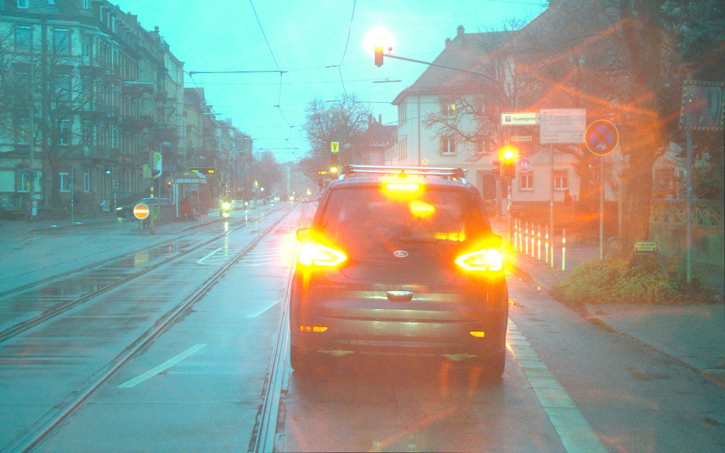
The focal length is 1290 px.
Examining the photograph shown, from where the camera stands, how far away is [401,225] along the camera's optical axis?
34.2 feet

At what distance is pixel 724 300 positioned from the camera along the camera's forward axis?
18.8 meters

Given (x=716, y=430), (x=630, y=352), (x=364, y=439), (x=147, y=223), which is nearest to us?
(x=364, y=439)

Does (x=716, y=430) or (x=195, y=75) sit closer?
(x=716, y=430)

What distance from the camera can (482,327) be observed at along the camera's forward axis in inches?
405

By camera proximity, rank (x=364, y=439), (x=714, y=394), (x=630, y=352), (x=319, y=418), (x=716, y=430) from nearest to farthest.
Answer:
(x=364, y=439), (x=716, y=430), (x=319, y=418), (x=714, y=394), (x=630, y=352)

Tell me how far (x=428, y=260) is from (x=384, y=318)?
0.58 m

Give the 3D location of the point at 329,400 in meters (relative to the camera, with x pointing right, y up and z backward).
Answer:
(-0.25, -1.41, -10.25)

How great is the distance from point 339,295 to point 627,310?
926 centimetres

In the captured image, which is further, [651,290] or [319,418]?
[651,290]

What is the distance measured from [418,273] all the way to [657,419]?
2.16 m

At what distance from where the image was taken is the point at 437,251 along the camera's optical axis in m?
10.3

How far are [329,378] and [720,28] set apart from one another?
1618 cm

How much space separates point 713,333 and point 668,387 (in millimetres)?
4555

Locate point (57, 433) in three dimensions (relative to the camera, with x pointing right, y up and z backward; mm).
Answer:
(-1965, -1367, -8416)

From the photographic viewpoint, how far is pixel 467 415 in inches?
370

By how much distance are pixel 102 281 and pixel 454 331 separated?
43194 millimetres

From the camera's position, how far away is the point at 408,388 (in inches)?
408

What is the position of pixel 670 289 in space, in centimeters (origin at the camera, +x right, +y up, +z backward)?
(457, -99, -1905)

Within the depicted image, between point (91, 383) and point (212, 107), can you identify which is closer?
point (91, 383)

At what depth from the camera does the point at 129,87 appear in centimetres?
5202

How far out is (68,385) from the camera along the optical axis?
34.7 ft

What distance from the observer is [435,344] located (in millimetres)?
10295
